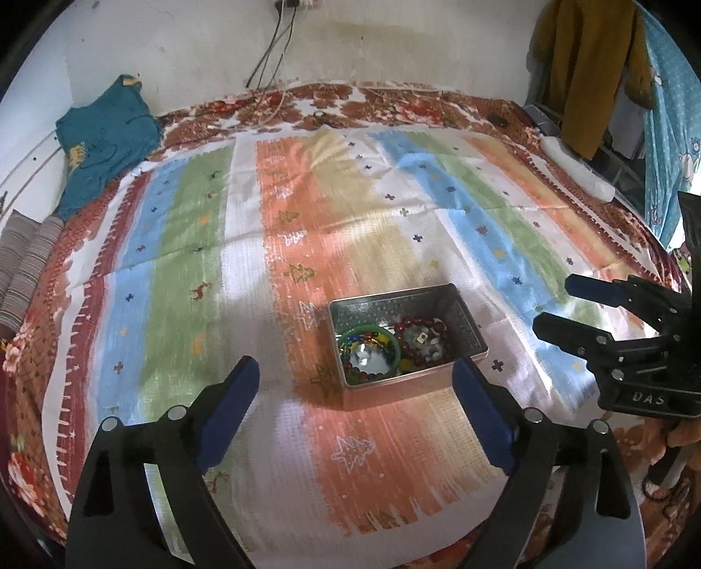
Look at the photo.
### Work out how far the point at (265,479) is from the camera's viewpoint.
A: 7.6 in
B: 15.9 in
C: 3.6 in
A

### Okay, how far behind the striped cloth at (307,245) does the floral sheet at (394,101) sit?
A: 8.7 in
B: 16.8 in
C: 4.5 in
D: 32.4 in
B

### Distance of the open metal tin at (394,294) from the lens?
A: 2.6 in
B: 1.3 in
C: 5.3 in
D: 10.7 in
D

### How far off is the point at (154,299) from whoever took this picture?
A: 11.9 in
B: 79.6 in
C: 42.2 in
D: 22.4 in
A

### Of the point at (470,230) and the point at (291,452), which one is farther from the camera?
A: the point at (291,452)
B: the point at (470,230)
B

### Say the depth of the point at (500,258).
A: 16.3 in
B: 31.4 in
A

